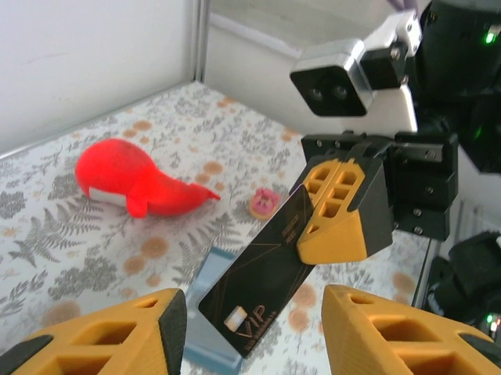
Distance from the fingertips to the card near column 262, row 285: 7.0 cm.
